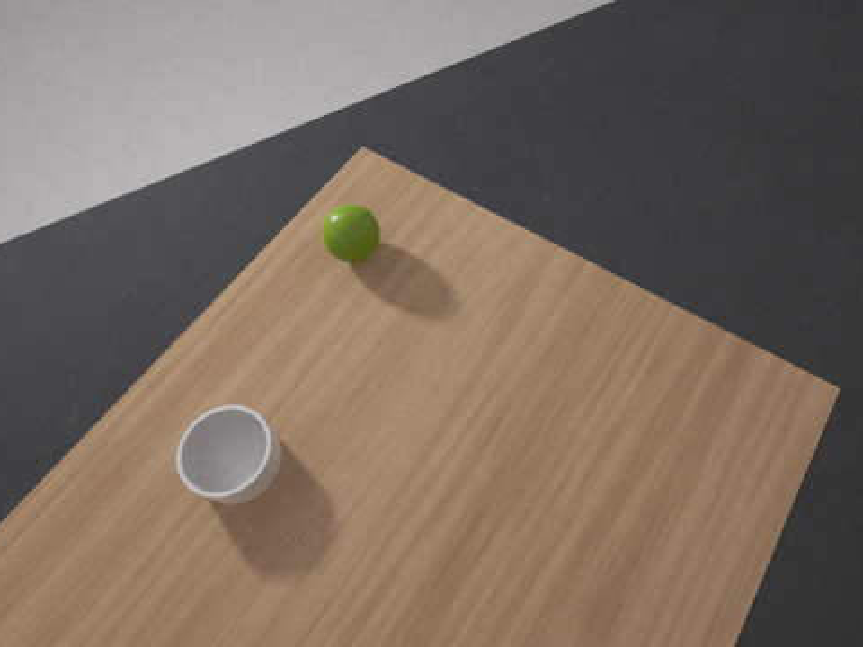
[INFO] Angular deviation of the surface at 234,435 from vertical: 90°
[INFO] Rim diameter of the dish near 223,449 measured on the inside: 5.2 cm
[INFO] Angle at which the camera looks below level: 62°
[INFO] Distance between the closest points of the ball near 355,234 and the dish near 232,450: 12.6 cm
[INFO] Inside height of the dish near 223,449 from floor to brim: 2.0 cm
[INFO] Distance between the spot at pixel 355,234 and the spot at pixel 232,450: 16.6 cm
